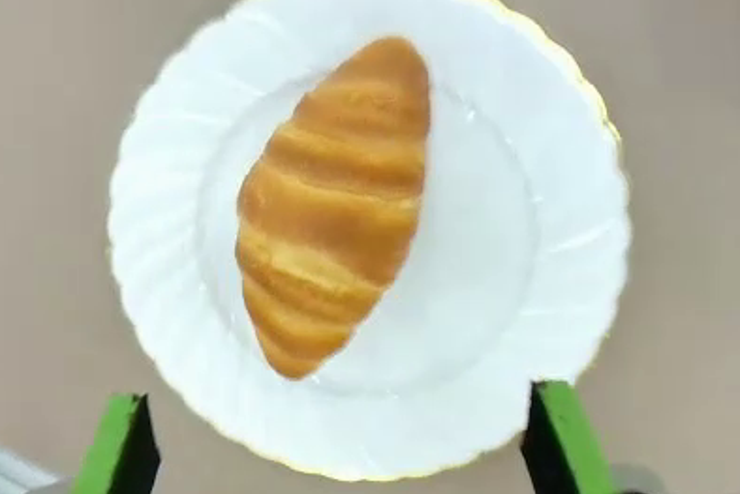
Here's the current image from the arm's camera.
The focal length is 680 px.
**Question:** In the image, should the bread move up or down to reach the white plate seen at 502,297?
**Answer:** Down

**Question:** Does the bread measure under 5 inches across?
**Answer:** Yep

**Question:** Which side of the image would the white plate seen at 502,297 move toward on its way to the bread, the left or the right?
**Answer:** Left

